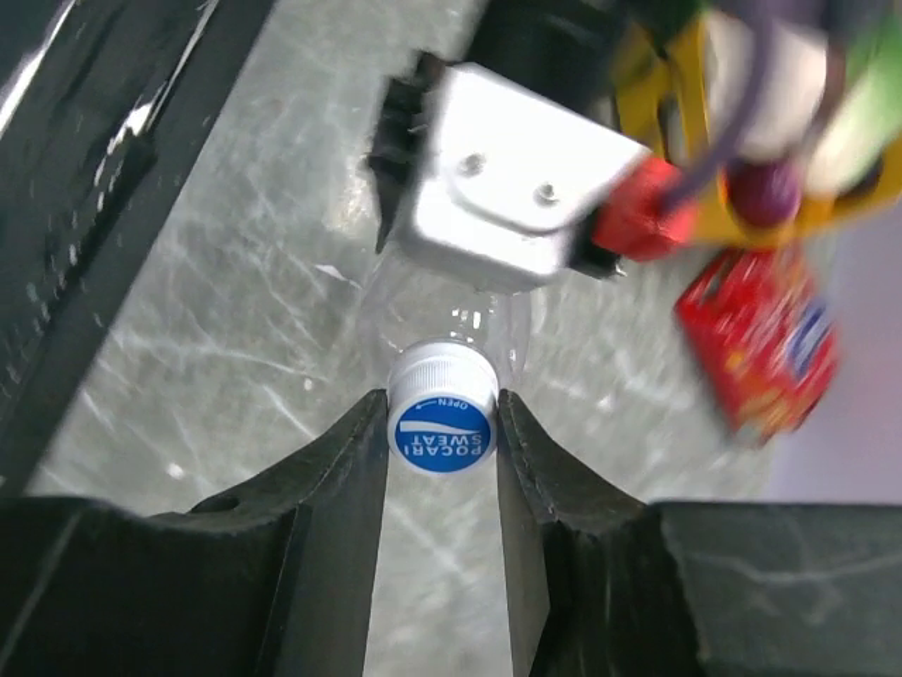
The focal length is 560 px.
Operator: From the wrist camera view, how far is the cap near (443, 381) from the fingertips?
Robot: 1.3 cm
